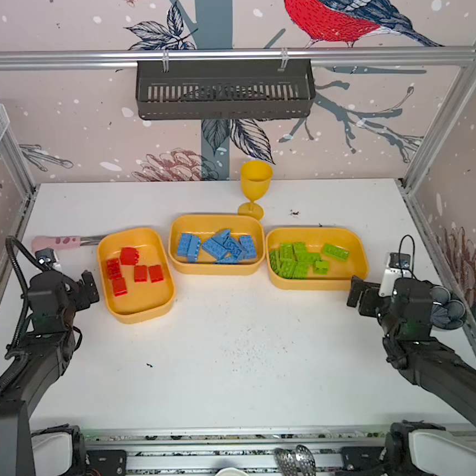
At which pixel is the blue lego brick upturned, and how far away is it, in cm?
(189, 244), 106.8 cm
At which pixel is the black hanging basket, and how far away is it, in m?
(284, 88), 0.979 m
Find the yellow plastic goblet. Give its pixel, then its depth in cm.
(256, 177), 106.2 cm
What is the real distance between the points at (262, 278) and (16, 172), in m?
0.80
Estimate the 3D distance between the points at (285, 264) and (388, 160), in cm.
50.7
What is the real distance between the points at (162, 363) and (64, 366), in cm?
28.8
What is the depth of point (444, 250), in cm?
112.3
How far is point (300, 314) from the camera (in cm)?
97.3
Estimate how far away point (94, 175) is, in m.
1.28
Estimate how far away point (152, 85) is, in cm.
97.9
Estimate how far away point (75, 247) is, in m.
1.08
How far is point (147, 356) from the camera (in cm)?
90.3
